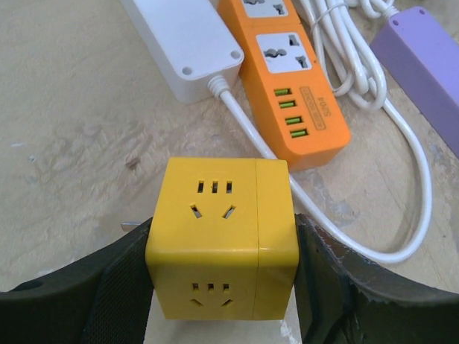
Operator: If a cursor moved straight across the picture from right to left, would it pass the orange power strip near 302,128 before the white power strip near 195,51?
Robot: Yes.
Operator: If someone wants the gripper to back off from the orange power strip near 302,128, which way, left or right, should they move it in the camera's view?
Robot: Left.
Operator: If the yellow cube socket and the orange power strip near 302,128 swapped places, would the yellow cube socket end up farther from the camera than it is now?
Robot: Yes.
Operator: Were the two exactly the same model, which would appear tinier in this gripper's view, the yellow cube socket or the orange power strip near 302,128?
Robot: The orange power strip.
